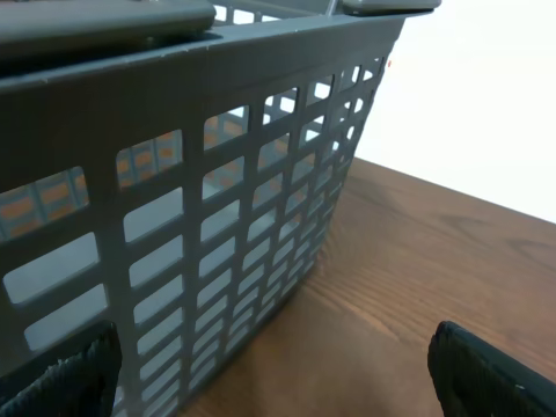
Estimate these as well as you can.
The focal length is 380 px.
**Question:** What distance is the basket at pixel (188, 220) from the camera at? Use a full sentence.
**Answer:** The basket at pixel (188, 220) has a depth from the camera of 14.6 cm.

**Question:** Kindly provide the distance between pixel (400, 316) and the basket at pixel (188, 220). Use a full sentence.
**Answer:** The real-world distance between pixel (400, 316) and the basket at pixel (188, 220) is approximately 29.8 cm.

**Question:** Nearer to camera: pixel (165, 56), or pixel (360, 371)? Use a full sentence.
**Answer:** Measured from the camera, the closer of pixel (165, 56) and pixel (360, 371) is pixel (165, 56).

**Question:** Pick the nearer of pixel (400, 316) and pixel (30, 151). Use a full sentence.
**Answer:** Comparing how far pixel (400, 316) and pixel (30, 151) are from the camera, the nearer is pixel (30, 151).

